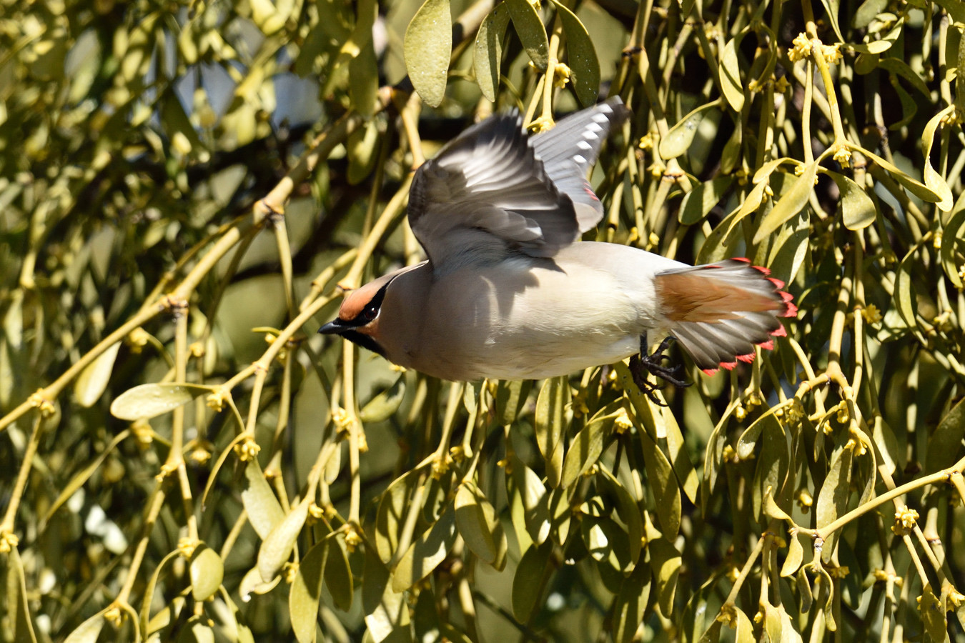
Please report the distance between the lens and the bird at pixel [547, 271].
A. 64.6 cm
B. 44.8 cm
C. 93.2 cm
A
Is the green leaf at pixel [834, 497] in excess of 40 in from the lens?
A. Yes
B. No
B
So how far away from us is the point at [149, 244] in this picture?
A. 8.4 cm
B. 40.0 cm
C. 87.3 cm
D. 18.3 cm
C
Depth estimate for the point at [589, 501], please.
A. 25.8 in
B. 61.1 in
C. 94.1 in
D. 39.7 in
A
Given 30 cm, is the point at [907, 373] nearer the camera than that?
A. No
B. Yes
A
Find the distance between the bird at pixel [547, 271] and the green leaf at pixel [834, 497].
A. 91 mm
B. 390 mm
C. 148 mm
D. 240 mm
C
